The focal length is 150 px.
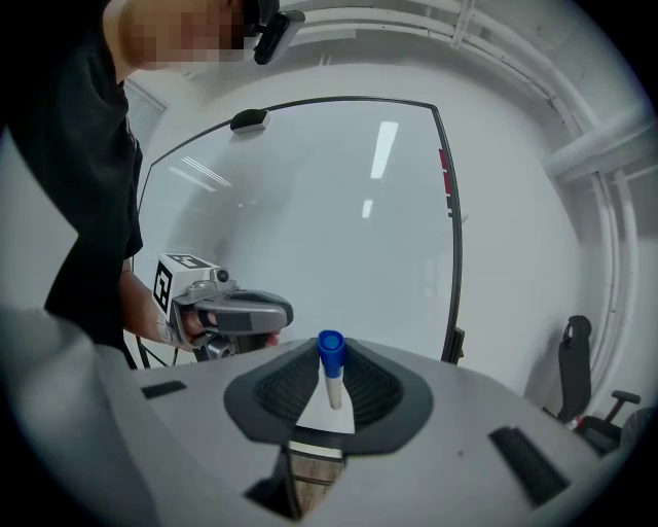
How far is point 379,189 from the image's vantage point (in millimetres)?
293

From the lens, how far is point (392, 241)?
290 mm

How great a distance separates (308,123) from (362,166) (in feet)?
0.629

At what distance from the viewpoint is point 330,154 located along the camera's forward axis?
1.003ft

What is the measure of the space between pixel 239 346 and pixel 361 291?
0.226 m

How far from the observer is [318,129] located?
1.015 ft

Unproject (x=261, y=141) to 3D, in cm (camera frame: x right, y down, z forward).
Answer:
(-18.2, -32.1, 32.9)

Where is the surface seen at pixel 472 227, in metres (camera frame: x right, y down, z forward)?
(0.381, -0.093, 0.326)

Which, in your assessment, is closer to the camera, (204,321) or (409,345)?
(204,321)

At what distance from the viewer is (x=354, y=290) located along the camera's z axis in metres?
0.299

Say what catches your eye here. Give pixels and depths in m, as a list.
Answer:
- whiteboard (307, 226): 0.311 m

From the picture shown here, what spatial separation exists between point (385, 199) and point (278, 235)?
23.5 centimetres

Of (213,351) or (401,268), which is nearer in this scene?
(213,351)

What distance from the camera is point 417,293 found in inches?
11.06

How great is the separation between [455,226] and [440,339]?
0.237 meters

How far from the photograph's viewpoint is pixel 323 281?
30.6cm

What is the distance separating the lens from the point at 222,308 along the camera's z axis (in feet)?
0.477

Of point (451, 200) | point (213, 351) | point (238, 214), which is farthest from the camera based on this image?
point (238, 214)
